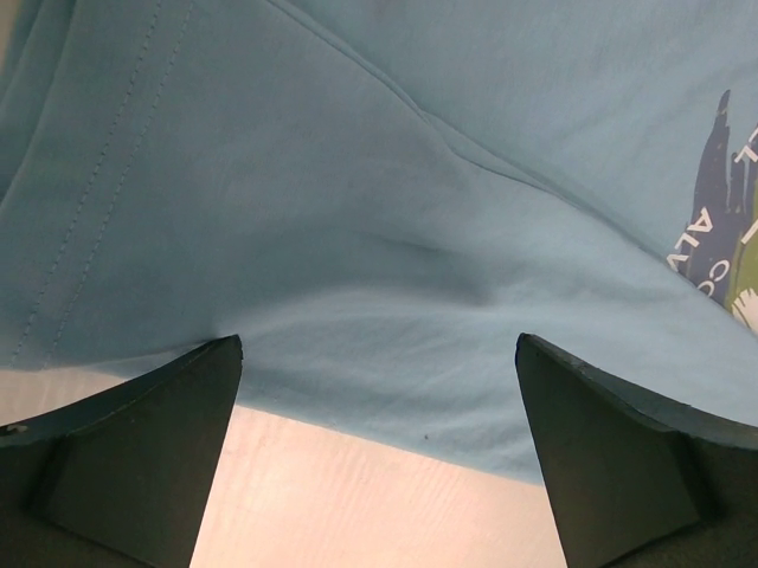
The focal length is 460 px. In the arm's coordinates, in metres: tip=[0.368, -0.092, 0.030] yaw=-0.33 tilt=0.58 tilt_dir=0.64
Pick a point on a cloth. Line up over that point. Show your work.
Cloth: pixel (372, 188)
Where the gripper would land: (352, 318)
Gap right in the image: about 0.008 m
Gap up in the image: about 0.046 m
Image right, in the arm's axes = (cos(yaw), sin(yaw)) = (cos(-0.33), sin(-0.33)) = (0.946, -0.324)
Image up, in the arm's axes = (-sin(yaw), cos(yaw)) = (0.324, 0.946)
Move = gap right * image right + gap up * image up = 0.008 * (0.946, -0.324) + 0.046 * (0.324, 0.946) = (0.022, 0.041) m
Target = tip + move = (0.368, -0.092) + (0.022, 0.041) = (0.390, -0.051) m
Distance to move = sqrt(0.022^2 + 0.041^2) = 0.047 m
Lined up already (within 0.02 m)? 0.047 >= 0.02, so no
